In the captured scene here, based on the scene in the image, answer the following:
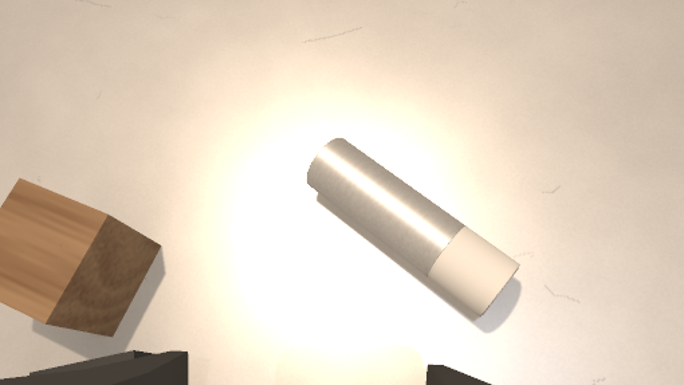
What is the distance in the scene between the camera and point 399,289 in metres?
0.155

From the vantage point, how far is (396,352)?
0.149 metres

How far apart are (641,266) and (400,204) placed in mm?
72

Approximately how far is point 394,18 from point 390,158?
0.185ft

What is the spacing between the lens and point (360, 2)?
196 mm

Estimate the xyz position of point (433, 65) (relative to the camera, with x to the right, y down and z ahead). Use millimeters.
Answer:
(32, -44, 182)

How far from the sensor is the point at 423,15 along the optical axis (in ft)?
0.624

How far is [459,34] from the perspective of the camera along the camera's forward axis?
7.29 inches

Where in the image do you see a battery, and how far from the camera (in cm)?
(412, 226), 14.3 cm

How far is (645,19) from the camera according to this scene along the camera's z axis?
0.581 ft

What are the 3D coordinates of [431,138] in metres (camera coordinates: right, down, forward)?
(0.029, -0.018, 0.172)

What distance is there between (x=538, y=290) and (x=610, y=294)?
0.065 feet

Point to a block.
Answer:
[59,260]

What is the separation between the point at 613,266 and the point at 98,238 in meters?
0.145

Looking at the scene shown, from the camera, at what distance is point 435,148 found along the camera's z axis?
0.170 m

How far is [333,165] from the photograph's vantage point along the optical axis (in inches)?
6.02
